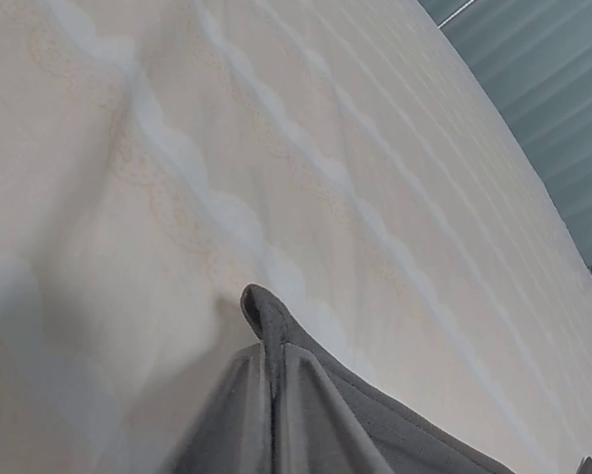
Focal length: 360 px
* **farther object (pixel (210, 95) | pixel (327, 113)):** Pixel (327, 113).
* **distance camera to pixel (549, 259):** 56.3 cm.
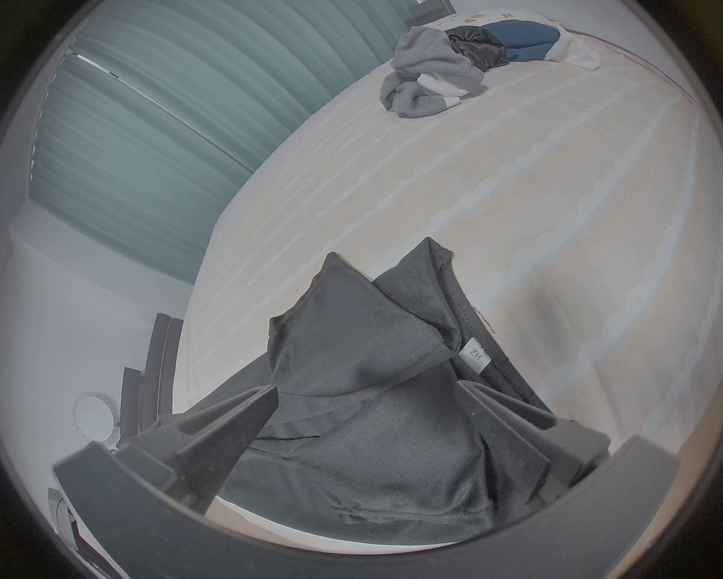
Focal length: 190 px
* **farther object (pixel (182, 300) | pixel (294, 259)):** Pixel (182, 300).
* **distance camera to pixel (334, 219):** 26.4 cm.
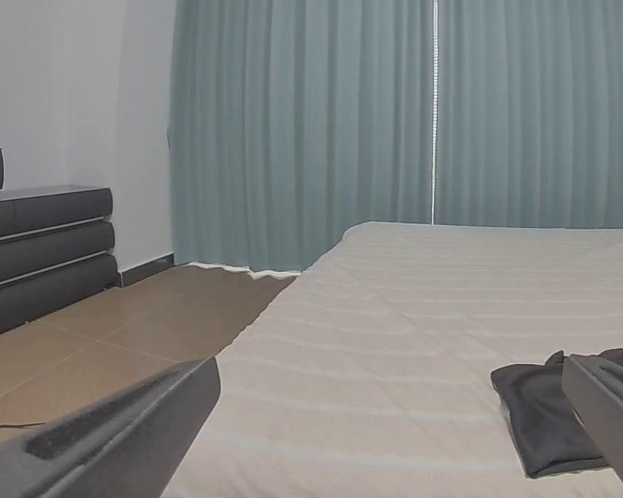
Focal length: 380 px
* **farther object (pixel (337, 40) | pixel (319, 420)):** Pixel (337, 40).
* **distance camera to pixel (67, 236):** 176.6 cm.
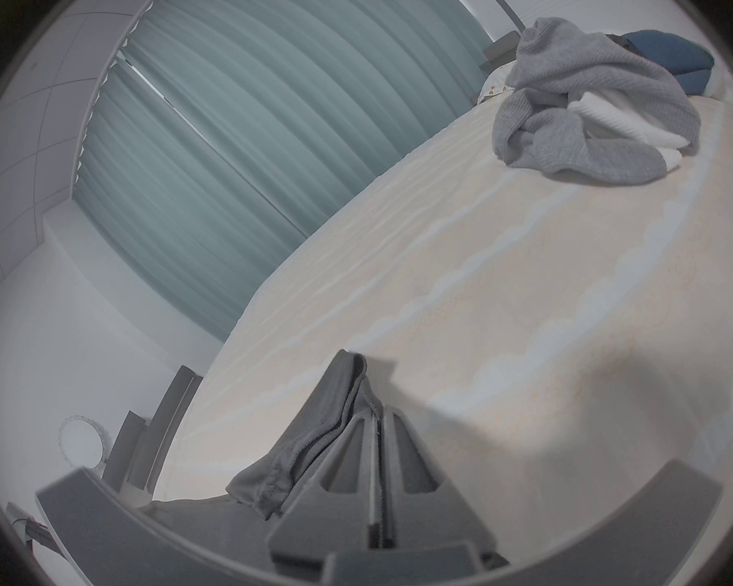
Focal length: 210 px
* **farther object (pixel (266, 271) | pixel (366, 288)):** Pixel (266, 271).
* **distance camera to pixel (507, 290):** 10.5 cm.
